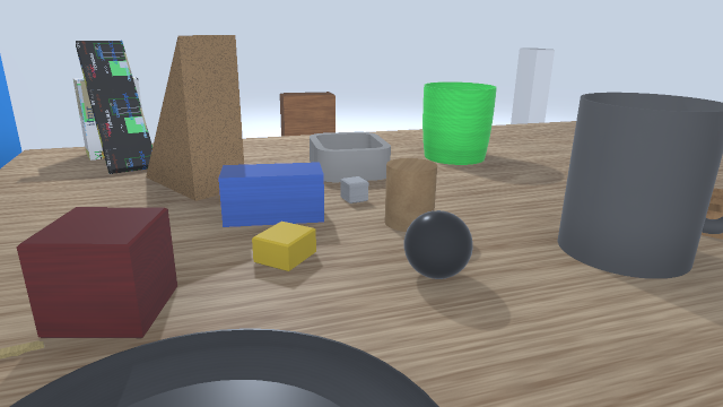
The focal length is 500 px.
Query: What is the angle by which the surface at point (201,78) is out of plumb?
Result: approx. 0°
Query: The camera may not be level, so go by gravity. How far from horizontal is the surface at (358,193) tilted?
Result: approx. 90°
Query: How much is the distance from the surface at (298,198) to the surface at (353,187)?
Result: approx. 6.4 cm
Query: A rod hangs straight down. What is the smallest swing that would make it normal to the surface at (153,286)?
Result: approx. 90°
